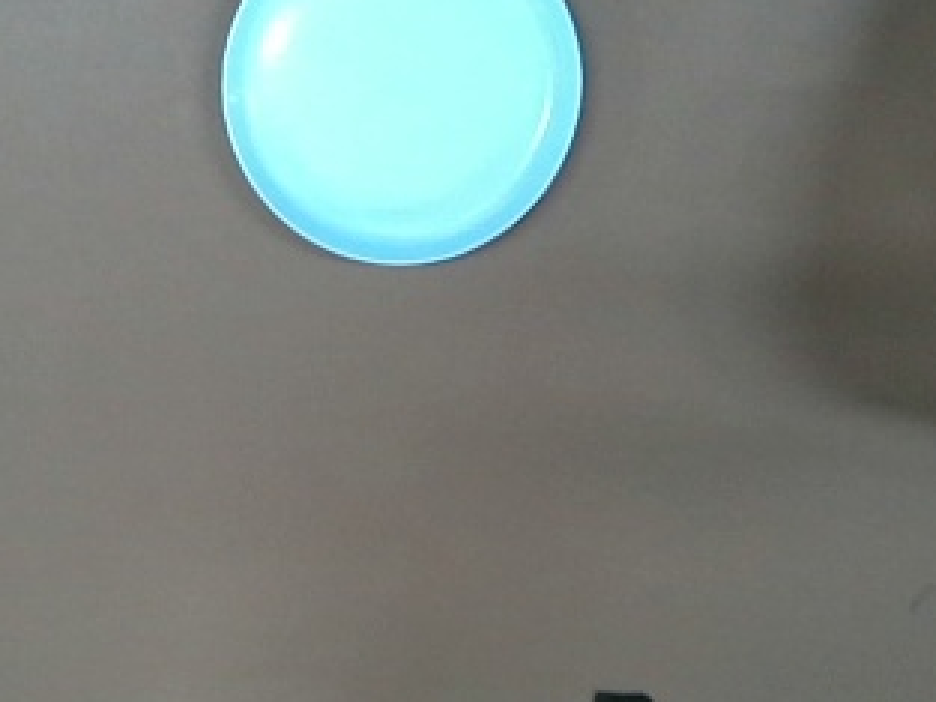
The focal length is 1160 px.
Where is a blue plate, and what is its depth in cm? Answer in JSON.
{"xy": [402, 52], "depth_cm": 61.0}
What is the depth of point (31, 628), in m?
0.685
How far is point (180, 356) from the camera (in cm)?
65.1
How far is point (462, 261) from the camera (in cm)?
63.4
